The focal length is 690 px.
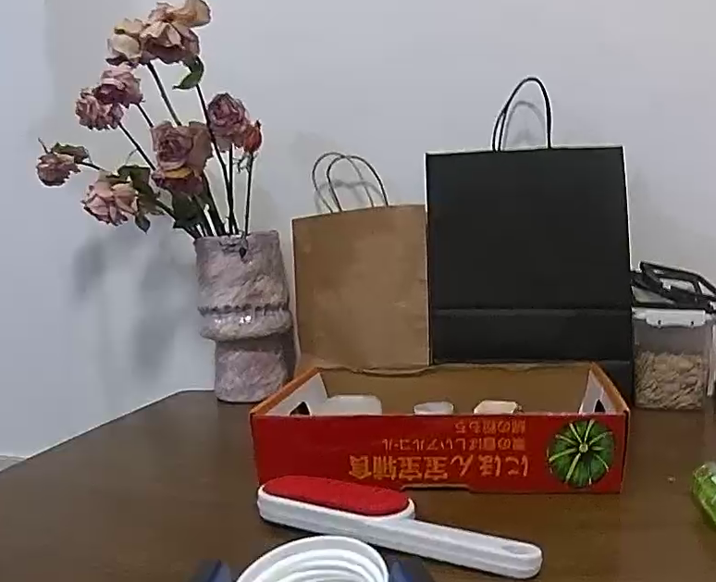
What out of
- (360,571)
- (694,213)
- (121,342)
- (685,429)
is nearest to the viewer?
(360,571)

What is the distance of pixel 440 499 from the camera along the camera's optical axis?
54.8cm

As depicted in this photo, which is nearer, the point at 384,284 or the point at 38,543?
the point at 38,543

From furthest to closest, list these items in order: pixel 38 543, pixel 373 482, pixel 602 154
pixel 602 154 > pixel 373 482 > pixel 38 543

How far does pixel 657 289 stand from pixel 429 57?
1.454 feet

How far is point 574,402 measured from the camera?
29.46 inches

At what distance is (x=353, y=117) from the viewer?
3.239 feet

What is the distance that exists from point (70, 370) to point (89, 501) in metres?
0.68

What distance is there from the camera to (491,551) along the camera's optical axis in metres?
0.41

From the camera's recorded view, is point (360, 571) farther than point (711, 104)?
No

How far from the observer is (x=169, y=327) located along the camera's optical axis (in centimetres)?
111.6

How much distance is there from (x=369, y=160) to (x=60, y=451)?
1.895ft

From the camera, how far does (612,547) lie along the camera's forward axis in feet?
1.42

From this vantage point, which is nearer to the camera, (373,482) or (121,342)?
(373,482)

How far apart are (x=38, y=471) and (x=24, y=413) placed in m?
0.64

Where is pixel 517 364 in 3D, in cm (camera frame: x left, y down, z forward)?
(-19.6, 8.6, 82.8)

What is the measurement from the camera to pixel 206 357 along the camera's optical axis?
3.611 feet

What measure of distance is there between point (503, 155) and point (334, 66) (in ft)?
1.03

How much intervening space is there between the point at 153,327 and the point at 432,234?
52.7 centimetres

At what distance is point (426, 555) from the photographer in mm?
430

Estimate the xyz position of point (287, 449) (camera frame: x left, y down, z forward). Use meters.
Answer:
(0.061, 0.137, 0.586)

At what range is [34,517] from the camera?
0.55 meters

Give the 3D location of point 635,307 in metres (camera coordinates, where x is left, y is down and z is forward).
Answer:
(-0.336, 0.011, 0.789)
